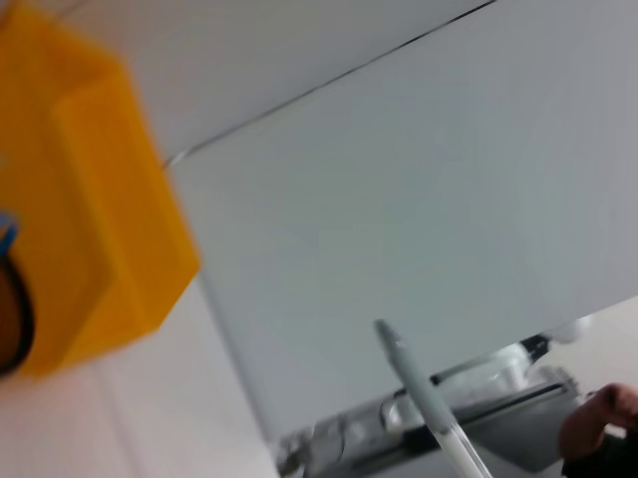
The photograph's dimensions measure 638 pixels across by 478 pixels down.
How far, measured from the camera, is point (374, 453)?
2044mm

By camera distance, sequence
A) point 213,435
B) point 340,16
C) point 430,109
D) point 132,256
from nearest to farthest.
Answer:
point 132,256
point 340,16
point 213,435
point 430,109

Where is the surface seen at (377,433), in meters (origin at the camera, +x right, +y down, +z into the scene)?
(0.200, 0.592, 1.873)

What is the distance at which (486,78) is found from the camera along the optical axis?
0.761 meters

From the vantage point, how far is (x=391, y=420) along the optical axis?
6.049ft

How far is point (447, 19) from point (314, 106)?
0.195 m

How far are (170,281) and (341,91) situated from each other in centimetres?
40.2

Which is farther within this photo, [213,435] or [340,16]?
[213,435]

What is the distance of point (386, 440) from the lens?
77.80 inches

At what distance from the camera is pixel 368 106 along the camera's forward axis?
31.24 inches

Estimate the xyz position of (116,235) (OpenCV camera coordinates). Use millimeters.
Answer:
(-166, -5, 518)

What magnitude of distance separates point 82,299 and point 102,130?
189mm

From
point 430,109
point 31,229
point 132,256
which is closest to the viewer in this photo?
point 31,229

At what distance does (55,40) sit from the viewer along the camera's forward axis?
1.409 feet

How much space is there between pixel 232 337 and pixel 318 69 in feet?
1.228

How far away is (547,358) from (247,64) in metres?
1.809

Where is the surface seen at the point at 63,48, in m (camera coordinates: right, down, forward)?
(-0.179, -0.139, 0.441)

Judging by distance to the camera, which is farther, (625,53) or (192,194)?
(192,194)

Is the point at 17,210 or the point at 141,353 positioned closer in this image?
the point at 17,210

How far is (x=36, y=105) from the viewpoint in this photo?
15.23 inches

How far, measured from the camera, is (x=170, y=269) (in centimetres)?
51.1

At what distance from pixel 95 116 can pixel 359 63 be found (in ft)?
1.225

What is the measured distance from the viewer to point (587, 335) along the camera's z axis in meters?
2.753
